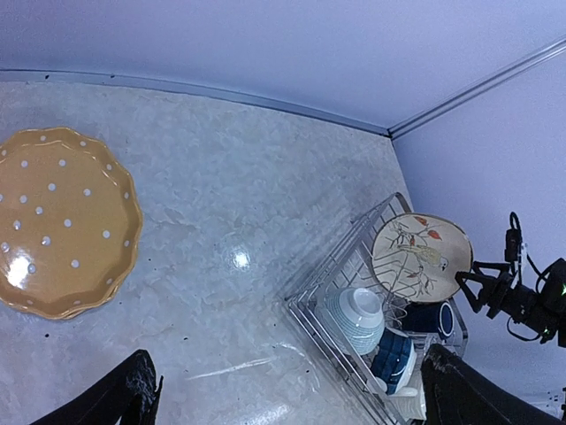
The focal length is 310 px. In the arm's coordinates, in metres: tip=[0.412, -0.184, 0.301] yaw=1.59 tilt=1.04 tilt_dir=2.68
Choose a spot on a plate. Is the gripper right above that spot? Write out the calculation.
Plate: at (72, 220)
Spot straight below the gripper: (128, 343)
Error right in the picture ≈ -0.084 m
Error up in the picture ≈ 0.114 m
Picture right, in the arm's axes = (cos(yaw), sin(yaw)) = (cos(1.59), sin(1.59)) = (-0.019, 1.000)
Picture up, in the arm's axes = (-sin(yaw), cos(yaw)) = (-1.000, -0.019)
Move = error right · picture right + error up · picture up = -0.084 · (-0.019, 1.000) + 0.114 · (-1.000, -0.019) = (-0.112, -0.086) m
Target = tip + move = (0.412, -0.184) + (-0.112, -0.086) = (0.300, -0.270) m
Distance to move = √((-0.112)² + (-0.086)²) = 0.141 m
Lined up (within 0.02 m)? 0.141 ≥ 0.02, so no
